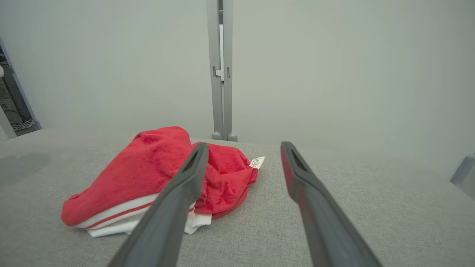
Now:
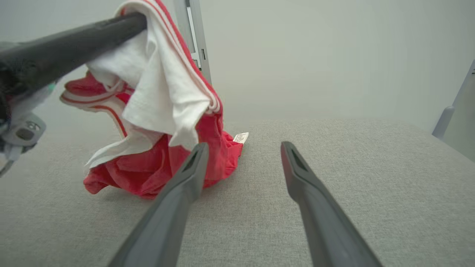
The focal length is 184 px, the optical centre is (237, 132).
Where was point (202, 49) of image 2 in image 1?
[227, 67]
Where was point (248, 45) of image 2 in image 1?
[273, 69]
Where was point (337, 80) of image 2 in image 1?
[358, 114]
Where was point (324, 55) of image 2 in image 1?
[347, 87]
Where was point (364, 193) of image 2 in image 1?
[390, 249]
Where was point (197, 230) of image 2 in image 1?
[211, 265]
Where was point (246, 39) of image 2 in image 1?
[272, 63]
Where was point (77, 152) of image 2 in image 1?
[93, 153]
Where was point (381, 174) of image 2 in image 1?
[406, 229]
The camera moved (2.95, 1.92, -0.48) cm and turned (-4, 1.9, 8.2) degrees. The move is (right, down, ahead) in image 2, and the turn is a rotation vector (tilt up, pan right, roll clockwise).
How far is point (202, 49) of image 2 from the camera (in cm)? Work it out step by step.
Match in image 1: (227, 67)
Lens distortion: small
Corrected for the turn = (227, 67) rotated by (4, -1.9, -8.2) degrees = (210, 55)
Disparity in x = 210 − 202 = 8 px, too small to triangulate
Estimated depth ≈ 65.1 cm
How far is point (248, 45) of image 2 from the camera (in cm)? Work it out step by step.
Match in image 1: (273, 69)
Lens distortion: small
Corrected for the turn = (273, 69) rotated by (4, -1.9, -8.2) degrees = (257, 50)
Disparity in x = 257 − 248 = 9 px, too small to triangulate
Estimated depth ≈ 63.4 cm
